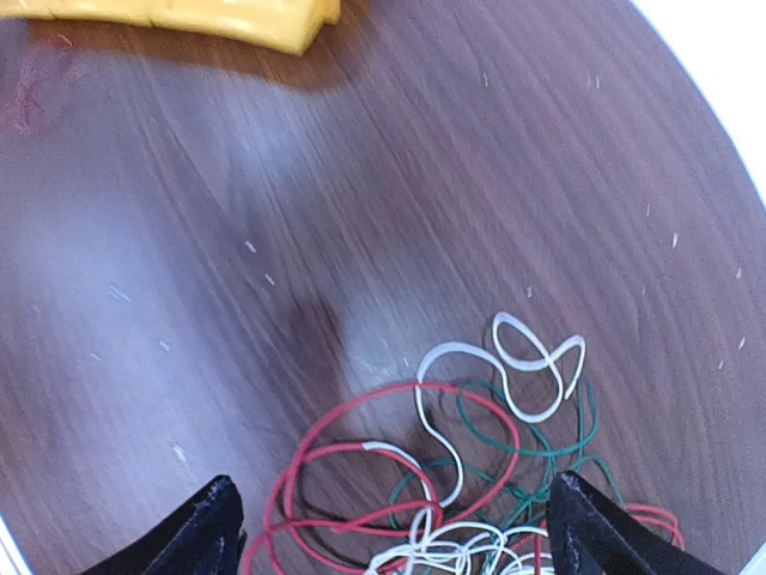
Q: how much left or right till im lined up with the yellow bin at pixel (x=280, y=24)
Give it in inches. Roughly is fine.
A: Left: 3 inches.
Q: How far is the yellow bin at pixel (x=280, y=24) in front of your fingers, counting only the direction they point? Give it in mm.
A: Roughly 186 millimetres.
